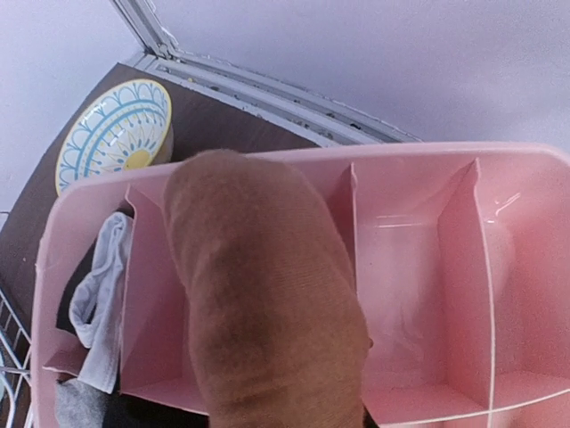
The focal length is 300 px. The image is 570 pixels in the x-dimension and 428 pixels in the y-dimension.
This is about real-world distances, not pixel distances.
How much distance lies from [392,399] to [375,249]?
0.09 meters

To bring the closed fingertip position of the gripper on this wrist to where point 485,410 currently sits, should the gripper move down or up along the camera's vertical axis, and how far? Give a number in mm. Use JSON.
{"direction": "down", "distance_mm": 31}

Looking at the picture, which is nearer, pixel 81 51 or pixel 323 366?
pixel 323 366

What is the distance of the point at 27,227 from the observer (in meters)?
0.27

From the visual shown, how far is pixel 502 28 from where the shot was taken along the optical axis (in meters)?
0.12

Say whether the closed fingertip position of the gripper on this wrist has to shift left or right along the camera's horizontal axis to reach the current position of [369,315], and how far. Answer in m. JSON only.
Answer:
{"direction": "right", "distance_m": 0.048}

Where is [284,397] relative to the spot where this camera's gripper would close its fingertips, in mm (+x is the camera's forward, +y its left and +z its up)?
(-34, 3, 14)

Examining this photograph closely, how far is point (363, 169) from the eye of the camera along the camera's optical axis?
0.450 feet

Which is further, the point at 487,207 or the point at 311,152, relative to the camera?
the point at 487,207

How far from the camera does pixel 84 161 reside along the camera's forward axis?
230 mm

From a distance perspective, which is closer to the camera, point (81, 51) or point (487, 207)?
point (487, 207)

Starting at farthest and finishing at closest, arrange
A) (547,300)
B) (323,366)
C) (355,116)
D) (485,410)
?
(355,116) → (547,300) → (485,410) → (323,366)

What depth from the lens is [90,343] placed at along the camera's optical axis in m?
0.12

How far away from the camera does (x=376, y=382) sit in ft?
0.53

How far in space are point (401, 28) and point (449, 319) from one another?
194 mm

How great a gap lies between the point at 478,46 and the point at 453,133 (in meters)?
0.09

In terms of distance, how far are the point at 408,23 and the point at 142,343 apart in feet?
0.85

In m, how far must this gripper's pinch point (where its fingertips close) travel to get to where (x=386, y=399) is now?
0.08

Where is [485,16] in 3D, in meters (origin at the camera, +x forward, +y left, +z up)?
(0.125, -0.114, 0.113)

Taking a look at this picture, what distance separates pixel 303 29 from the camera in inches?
9.06

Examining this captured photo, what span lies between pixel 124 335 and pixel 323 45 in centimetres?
26.0

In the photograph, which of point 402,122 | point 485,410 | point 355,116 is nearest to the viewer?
point 485,410

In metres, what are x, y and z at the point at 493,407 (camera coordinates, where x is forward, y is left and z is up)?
(0.093, -0.091, -0.086)

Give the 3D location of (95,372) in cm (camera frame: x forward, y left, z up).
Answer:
(11.3, 9.5, -7.9)

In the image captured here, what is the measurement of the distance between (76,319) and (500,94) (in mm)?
293

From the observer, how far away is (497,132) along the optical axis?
194mm

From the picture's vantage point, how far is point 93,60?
31.1 cm
